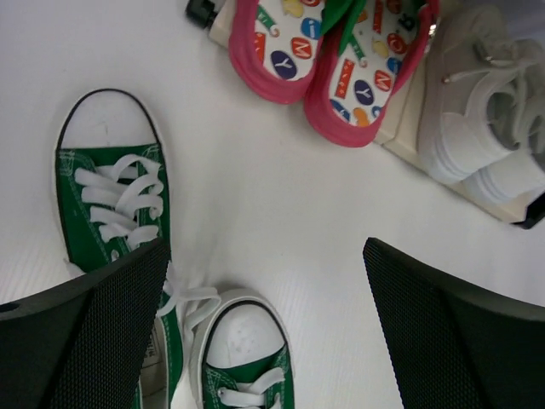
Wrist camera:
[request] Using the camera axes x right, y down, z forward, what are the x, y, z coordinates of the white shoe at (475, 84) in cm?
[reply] (21.2, -12.7, 34.6)
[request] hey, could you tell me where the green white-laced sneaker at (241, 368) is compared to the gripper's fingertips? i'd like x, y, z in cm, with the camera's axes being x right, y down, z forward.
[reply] (-2.2, 11.2, 11.8)
